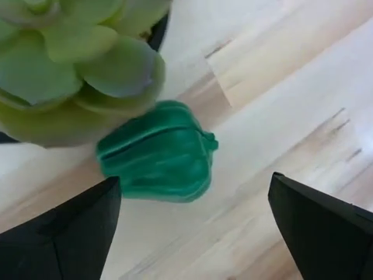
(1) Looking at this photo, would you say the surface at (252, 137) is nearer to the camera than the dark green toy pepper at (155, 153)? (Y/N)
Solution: N
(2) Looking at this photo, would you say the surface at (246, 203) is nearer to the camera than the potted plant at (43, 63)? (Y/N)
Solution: N
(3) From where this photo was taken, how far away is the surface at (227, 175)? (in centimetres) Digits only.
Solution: 16.4
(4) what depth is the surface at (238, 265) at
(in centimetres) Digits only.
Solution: 17.5
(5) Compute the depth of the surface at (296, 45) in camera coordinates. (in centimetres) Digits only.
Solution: 17.0
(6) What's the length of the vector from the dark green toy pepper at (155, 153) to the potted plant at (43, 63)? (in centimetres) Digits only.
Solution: 6.2
